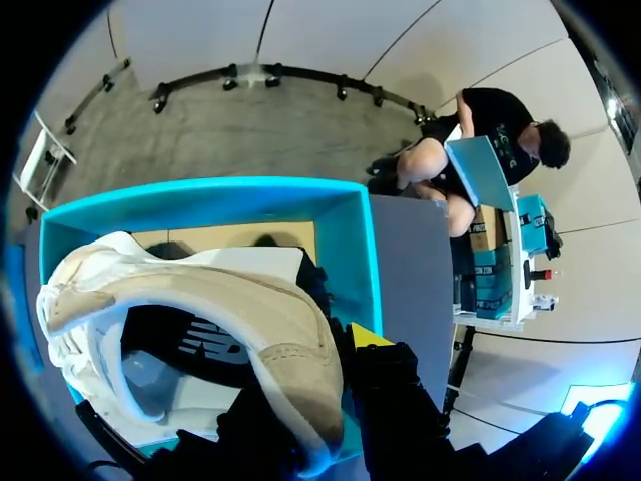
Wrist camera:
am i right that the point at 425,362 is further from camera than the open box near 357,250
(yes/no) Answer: yes
